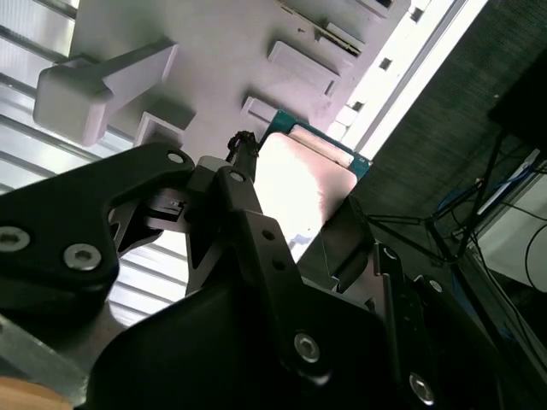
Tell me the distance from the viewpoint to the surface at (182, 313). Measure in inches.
2.7 inches.
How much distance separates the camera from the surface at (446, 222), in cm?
129.4 centimeters.
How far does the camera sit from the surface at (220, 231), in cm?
9.8 centimeters.
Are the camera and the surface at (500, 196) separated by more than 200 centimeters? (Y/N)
N.
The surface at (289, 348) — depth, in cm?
6.3 centimeters.
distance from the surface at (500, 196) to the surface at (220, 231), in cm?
116.6 centimeters.
